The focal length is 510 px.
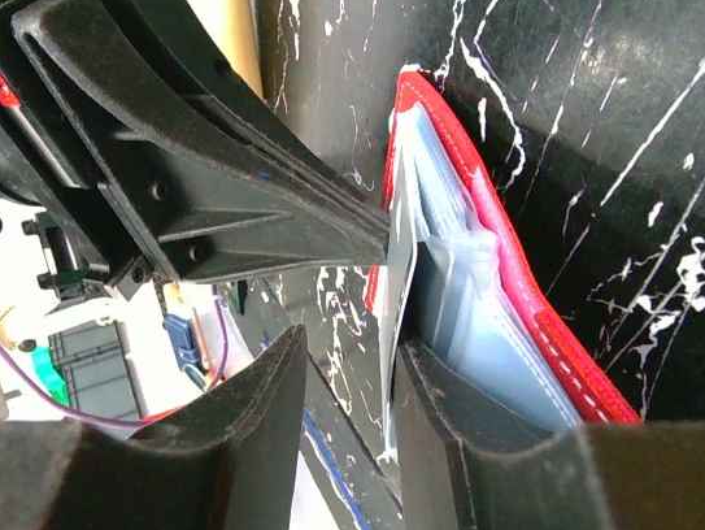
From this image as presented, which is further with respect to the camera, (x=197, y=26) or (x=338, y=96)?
(x=338, y=96)

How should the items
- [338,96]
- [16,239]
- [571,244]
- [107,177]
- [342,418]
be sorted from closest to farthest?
1. [571,244]
2. [107,177]
3. [338,96]
4. [342,418]
5. [16,239]

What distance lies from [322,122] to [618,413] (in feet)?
0.54

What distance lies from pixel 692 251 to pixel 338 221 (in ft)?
0.32

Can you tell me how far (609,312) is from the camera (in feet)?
0.38

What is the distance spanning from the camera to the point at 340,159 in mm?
215

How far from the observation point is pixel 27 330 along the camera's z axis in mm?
1360

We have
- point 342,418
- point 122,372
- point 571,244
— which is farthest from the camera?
point 122,372

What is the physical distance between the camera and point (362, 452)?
11.73 inches

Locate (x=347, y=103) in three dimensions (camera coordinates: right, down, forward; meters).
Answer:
(-0.002, -0.063, 0.198)

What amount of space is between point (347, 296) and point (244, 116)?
0.11m

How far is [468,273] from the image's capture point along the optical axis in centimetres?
11.6

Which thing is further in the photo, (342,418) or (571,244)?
(342,418)

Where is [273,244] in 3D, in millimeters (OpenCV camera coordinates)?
(-28, -7, 183)

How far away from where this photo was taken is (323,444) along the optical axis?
1.198 ft

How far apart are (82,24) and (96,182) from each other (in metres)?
0.04

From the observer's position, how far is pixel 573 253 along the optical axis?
12.0 cm

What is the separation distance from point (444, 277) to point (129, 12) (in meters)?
0.12

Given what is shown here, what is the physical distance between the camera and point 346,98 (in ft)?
0.65

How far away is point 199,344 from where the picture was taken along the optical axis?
2.659 ft

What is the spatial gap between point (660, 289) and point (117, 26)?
15.0 centimetres

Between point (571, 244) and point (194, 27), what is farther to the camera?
point (194, 27)

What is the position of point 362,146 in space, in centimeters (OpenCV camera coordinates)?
(0.4, -4.6, 19.6)
